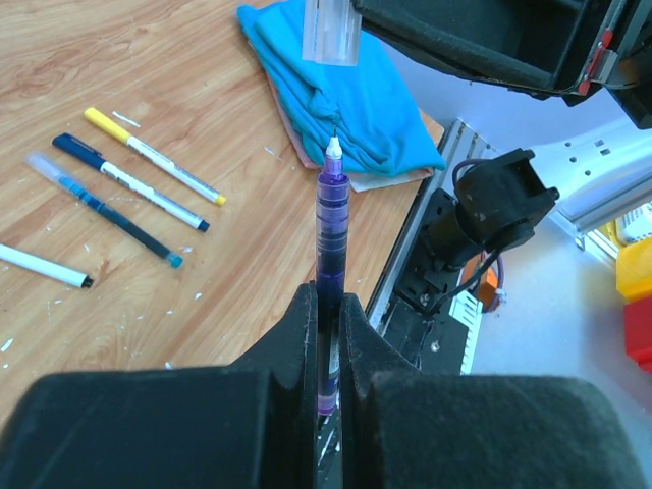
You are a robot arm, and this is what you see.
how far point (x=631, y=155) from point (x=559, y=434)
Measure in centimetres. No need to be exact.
44
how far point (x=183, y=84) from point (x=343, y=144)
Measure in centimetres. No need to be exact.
19
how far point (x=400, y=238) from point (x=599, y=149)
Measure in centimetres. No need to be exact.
22
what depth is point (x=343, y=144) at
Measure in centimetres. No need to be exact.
46
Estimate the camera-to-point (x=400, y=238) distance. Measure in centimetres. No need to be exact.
49
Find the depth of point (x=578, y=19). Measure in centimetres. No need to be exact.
12
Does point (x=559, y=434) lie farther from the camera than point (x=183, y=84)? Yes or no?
no
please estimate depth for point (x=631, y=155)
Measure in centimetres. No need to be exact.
37
